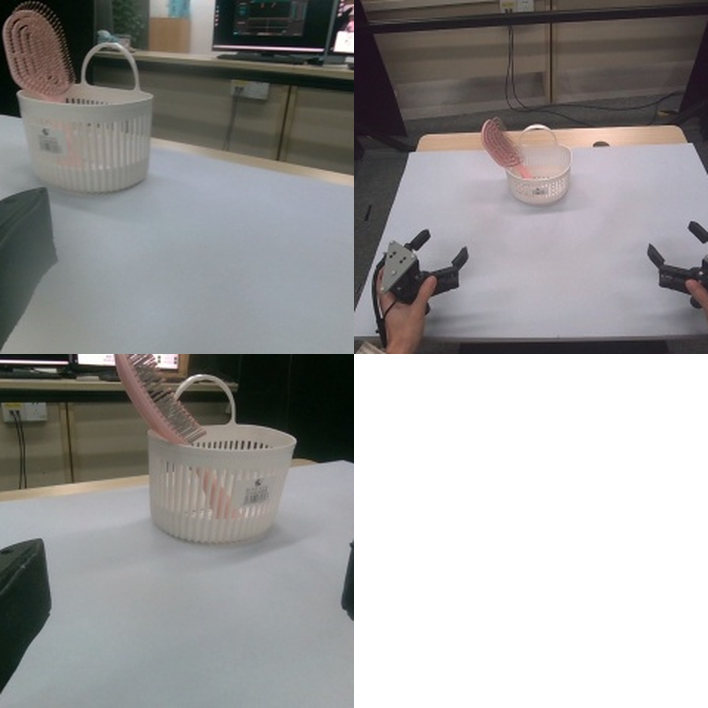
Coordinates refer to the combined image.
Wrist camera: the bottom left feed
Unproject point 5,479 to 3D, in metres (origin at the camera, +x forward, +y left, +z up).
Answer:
(1.359, 0.752, 0.223)

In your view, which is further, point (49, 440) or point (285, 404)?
point (285, 404)

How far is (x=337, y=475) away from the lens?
0.583m

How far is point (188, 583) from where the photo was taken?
27.3cm

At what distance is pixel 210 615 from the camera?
24.0cm

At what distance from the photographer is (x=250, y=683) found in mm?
191

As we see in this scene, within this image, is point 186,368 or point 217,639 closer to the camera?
point 217,639

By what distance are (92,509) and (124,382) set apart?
0.172 meters

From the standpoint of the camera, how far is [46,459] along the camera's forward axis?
1.409 metres

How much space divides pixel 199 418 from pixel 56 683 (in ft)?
5.671

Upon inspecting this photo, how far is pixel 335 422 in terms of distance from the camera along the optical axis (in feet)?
4.577

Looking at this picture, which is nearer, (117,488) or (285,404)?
(117,488)

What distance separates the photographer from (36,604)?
0.265 ft

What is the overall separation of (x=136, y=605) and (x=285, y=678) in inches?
4.42

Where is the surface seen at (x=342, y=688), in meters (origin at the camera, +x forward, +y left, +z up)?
(0.194, -0.099, -0.094)

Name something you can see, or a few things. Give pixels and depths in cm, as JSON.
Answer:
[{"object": "basket", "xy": [221, 483], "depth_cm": 29.6}, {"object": "brush", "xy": [159, 399], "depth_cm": 27.8}]

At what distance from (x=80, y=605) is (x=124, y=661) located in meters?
0.063

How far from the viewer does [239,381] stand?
1.349 m
